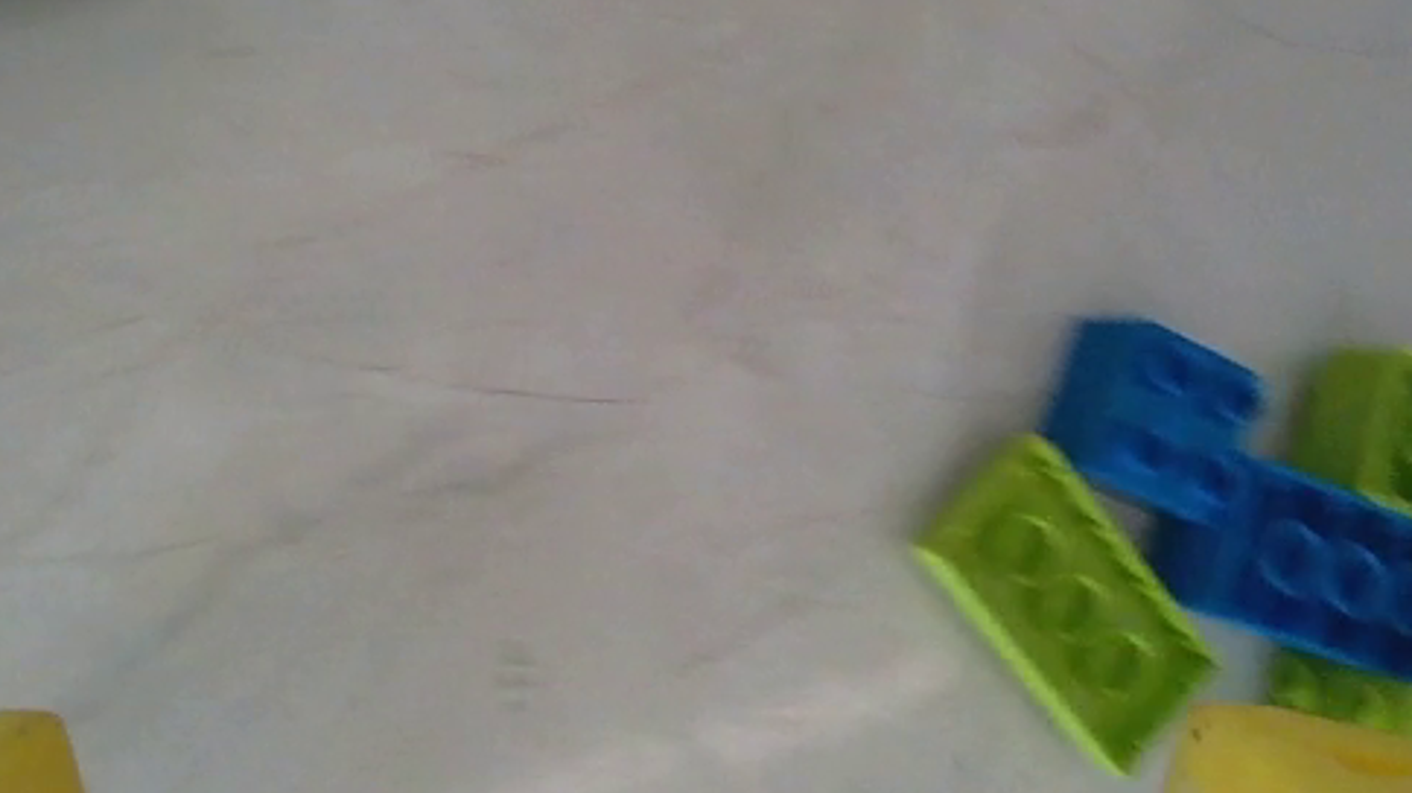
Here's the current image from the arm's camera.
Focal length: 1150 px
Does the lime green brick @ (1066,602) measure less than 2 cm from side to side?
No.
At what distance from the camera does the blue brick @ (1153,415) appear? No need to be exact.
Roughly 21 cm.
